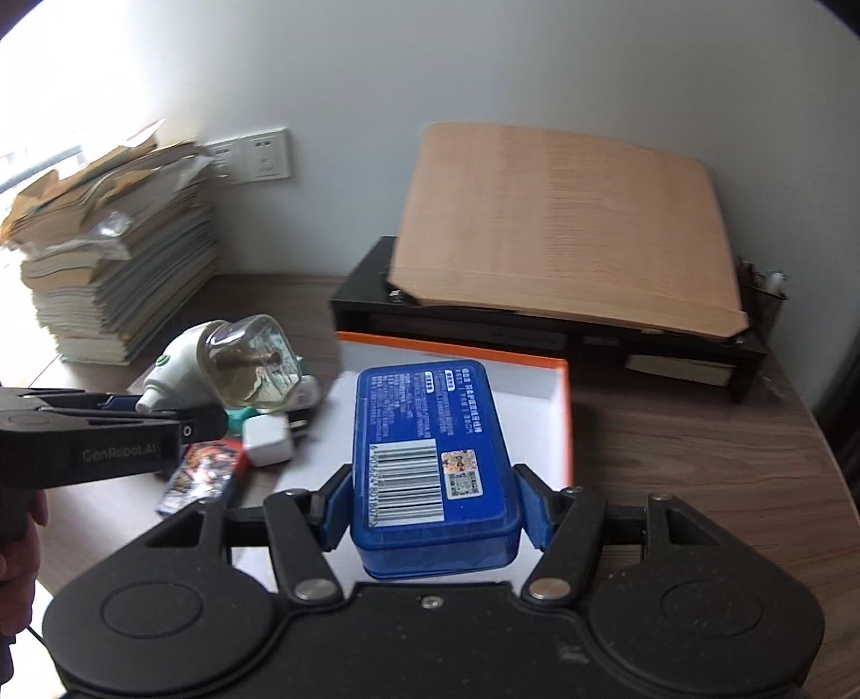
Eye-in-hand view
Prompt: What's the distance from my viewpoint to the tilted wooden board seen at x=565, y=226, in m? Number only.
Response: 0.389

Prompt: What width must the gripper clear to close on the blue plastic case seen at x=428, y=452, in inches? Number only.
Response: 2.0

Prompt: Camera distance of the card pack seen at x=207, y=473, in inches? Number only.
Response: 11.6

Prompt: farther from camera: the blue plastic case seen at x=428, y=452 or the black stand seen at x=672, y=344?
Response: black stand

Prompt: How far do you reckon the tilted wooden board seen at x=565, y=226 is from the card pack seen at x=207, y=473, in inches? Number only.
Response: 16.5

